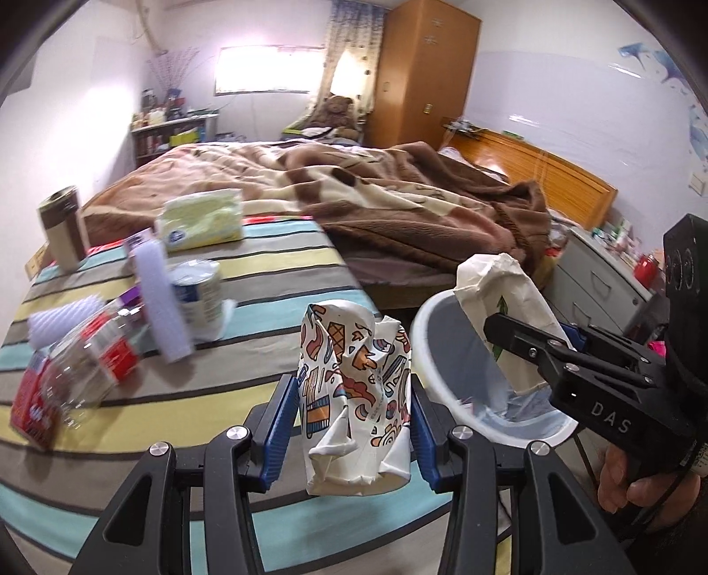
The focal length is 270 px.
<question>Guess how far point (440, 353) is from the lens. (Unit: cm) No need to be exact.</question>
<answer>36</answer>
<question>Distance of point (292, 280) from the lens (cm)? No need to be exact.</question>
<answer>32</answer>
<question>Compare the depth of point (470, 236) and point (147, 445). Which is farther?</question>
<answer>point (470, 236)</answer>
